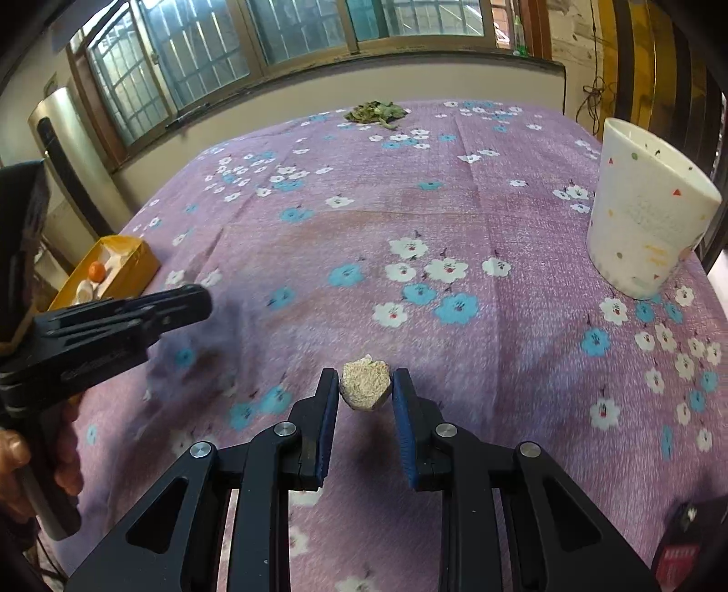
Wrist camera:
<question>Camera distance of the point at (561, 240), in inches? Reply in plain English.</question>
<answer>I'd say 6.8 inches.</answer>
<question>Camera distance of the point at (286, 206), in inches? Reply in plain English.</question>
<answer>I'd say 10.6 inches.</answer>
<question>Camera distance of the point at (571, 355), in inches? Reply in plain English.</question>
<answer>I'd say 4.8 inches.</answer>
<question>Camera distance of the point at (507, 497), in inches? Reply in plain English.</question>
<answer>I'd say 2.3 inches.</answer>
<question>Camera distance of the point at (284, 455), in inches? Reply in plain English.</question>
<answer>I'd say 2.7 inches.</answer>
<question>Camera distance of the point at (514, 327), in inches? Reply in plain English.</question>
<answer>I'd say 5.6 inches.</answer>
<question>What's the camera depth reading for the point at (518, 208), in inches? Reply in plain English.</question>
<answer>It's about 8.0 inches away.</answer>
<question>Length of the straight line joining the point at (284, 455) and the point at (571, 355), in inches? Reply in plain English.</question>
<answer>Straight line: 5.9 inches.</answer>
